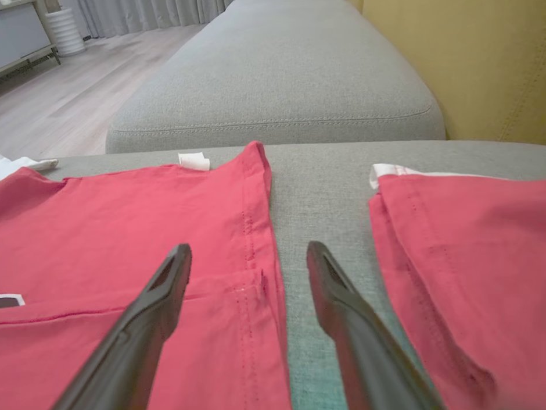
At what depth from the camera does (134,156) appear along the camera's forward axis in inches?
11.94

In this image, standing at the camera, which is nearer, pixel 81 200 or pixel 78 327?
pixel 78 327

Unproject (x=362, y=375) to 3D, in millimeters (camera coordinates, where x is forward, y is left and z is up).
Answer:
(62, -20, -38)

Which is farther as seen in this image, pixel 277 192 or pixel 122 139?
pixel 122 139

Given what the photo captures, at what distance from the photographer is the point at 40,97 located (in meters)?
1.749

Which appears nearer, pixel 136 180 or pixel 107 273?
pixel 107 273

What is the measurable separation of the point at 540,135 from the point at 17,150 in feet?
5.595

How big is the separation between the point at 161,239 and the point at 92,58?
2.995 meters

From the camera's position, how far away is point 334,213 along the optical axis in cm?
20.1

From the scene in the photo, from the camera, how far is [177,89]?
0.488 metres

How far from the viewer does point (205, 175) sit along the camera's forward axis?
242 millimetres

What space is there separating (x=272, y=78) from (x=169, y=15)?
3.408 metres

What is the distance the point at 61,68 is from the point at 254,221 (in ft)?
9.837

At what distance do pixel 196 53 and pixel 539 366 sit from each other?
71.7 cm

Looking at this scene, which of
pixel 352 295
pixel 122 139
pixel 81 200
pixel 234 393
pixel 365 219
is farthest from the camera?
pixel 122 139

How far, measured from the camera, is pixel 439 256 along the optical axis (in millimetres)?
128

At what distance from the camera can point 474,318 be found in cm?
10.6

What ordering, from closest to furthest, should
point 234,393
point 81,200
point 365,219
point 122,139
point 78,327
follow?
1. point 234,393
2. point 78,327
3. point 365,219
4. point 81,200
5. point 122,139

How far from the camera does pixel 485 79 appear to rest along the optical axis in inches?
15.87

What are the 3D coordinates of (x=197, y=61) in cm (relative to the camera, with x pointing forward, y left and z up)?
(58.3, 15.3, 28.6)

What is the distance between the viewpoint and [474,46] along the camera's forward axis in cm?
42.0

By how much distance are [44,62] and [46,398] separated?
3.456 meters

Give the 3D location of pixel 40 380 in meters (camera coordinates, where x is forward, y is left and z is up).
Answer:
(0.114, 0.108, -0.081)
